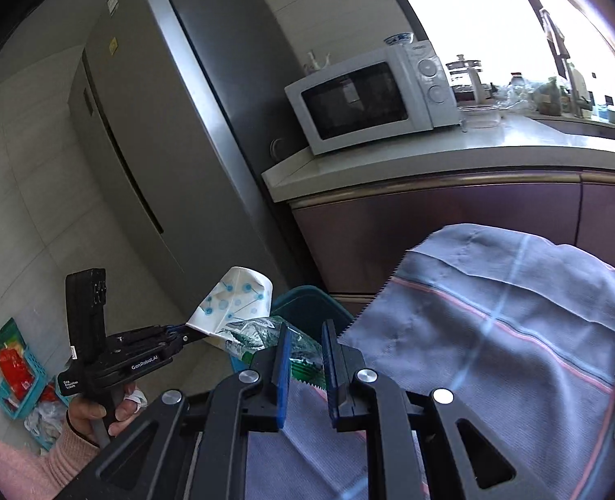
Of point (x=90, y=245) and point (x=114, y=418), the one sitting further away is point (x=90, y=245).
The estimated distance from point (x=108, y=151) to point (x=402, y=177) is 1055 millimeters.
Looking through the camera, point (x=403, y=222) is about 519 millimeters away.
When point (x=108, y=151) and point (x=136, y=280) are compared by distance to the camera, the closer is point (x=108, y=151).
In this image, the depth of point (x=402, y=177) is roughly 467 millimeters.
